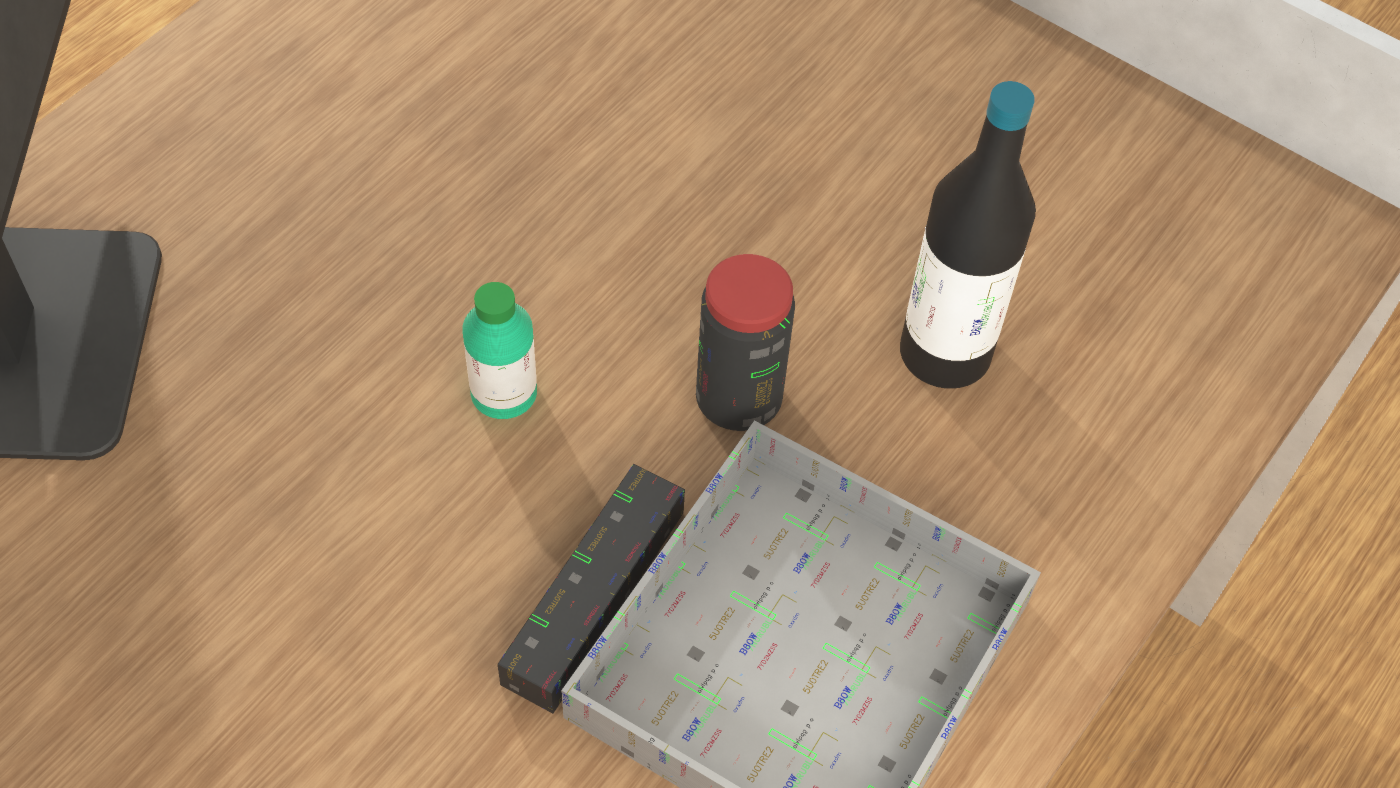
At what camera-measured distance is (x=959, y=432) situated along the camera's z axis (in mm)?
1424

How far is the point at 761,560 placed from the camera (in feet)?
4.43

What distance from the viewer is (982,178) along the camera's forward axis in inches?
49.81

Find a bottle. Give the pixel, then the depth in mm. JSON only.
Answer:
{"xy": [500, 353], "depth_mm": 1342}

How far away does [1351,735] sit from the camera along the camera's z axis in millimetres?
2136

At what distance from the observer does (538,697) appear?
126.9 cm

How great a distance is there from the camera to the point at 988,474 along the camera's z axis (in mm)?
1403

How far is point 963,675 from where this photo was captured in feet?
4.28

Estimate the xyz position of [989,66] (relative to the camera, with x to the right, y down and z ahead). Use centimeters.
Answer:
(26.6, -30.1, 164.5)

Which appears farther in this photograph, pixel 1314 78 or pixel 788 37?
pixel 788 37

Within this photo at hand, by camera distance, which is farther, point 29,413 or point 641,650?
point 29,413

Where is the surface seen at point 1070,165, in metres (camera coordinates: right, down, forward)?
(0.328, -0.202, 1.583)

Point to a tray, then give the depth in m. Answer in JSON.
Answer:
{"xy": [799, 633], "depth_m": 1.319}

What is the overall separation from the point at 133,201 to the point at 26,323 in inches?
6.00

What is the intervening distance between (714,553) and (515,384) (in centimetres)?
20.1

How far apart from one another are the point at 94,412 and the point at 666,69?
58.8 cm

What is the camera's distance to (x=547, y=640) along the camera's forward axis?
1.27 m

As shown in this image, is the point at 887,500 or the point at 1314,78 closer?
the point at 887,500

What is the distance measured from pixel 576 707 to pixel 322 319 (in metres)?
0.42
